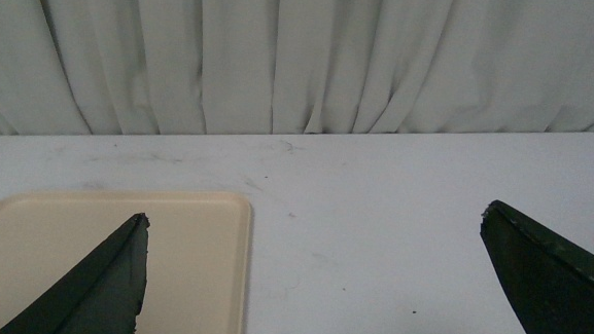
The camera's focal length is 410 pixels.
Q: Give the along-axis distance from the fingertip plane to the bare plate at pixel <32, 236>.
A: Close to 24.6 centimetres.
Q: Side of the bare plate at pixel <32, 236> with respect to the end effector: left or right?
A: I'd say left.
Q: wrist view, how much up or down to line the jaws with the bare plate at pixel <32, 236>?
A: 26.0 centimetres down.
